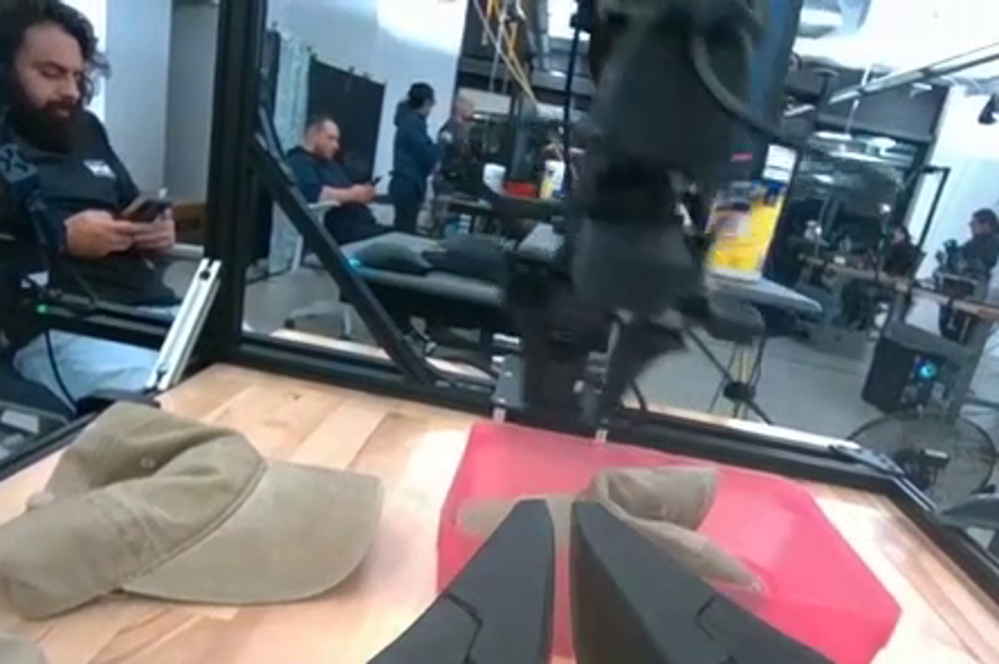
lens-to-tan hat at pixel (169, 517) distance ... 38.7 cm.
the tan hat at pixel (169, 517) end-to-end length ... 19.3 cm.
